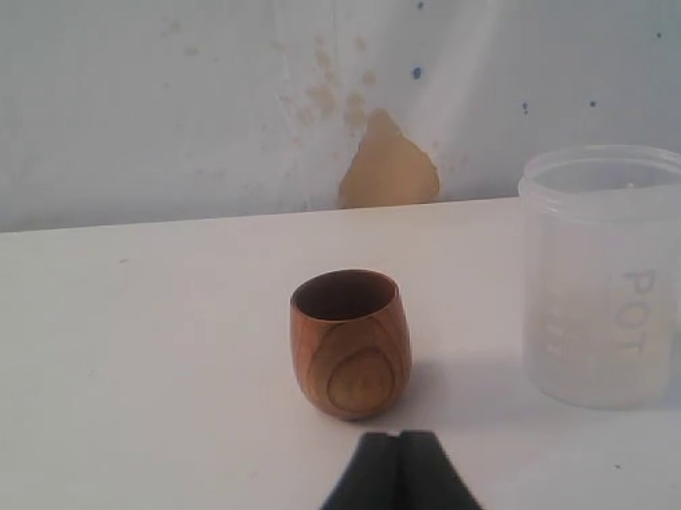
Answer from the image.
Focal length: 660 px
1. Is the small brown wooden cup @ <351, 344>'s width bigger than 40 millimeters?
Yes
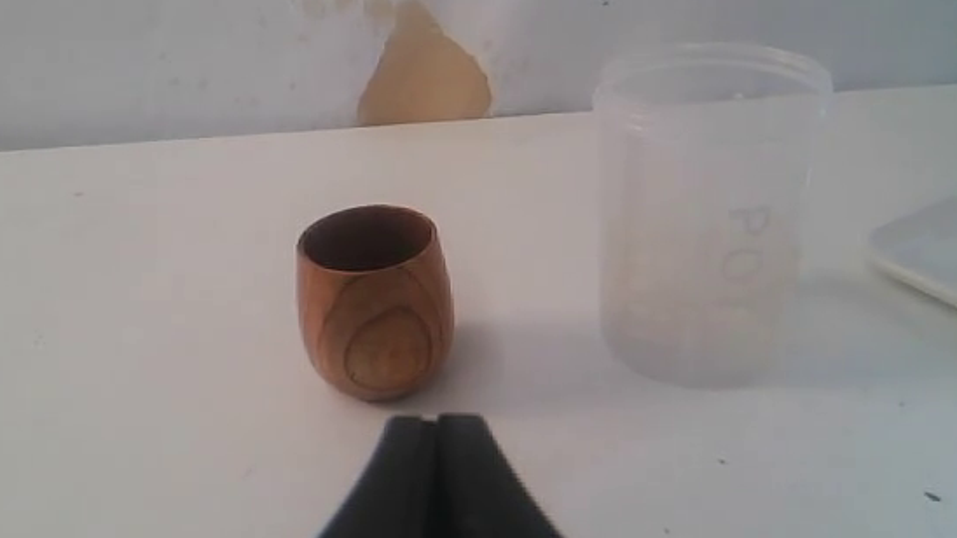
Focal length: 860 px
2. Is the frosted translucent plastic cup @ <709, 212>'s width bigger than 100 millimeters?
No
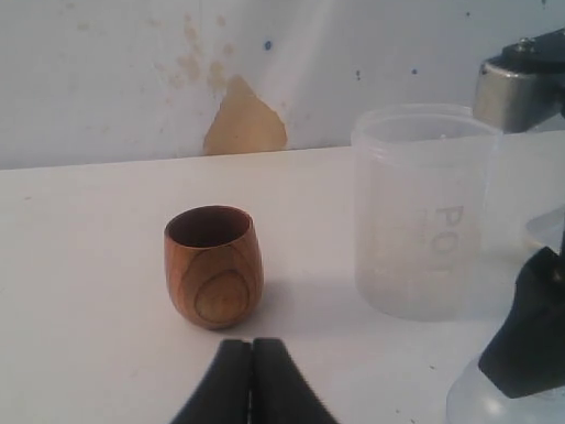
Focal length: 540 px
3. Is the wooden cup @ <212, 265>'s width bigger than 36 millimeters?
Yes
